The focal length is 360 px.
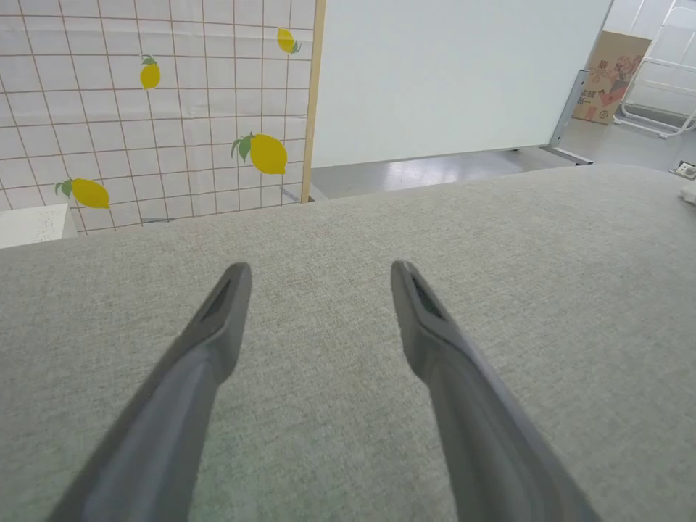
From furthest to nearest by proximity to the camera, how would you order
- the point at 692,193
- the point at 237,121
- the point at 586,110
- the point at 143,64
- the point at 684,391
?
the point at 586,110, the point at 237,121, the point at 143,64, the point at 692,193, the point at 684,391

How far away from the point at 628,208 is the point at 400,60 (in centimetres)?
72.8

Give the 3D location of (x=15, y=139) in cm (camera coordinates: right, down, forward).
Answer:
(-49.7, -18.2, 46.3)

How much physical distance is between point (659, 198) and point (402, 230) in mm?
327

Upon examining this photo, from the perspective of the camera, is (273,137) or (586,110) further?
(586,110)

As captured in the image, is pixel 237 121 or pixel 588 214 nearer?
pixel 588 214

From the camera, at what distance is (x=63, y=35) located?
42.5 centimetres

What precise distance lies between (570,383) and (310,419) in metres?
0.105

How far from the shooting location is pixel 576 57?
122.1 centimetres

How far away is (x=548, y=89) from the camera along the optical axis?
1245mm

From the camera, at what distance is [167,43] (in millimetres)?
497

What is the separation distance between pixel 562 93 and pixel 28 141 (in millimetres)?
1528

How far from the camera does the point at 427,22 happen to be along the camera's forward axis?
34.43 inches

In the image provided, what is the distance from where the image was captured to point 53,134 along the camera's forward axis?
1.590ft

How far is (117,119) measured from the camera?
520 mm

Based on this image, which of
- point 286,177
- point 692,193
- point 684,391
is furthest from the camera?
point 286,177

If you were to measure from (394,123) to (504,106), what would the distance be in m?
0.429

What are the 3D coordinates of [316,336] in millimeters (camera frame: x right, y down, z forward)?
(-13, 30, 146)

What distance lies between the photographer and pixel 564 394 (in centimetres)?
14.5

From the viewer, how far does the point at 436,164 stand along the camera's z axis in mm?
1230

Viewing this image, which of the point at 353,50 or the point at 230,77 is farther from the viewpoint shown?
the point at 353,50

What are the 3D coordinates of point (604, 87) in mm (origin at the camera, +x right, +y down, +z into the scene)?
(1441, -981, 2098)
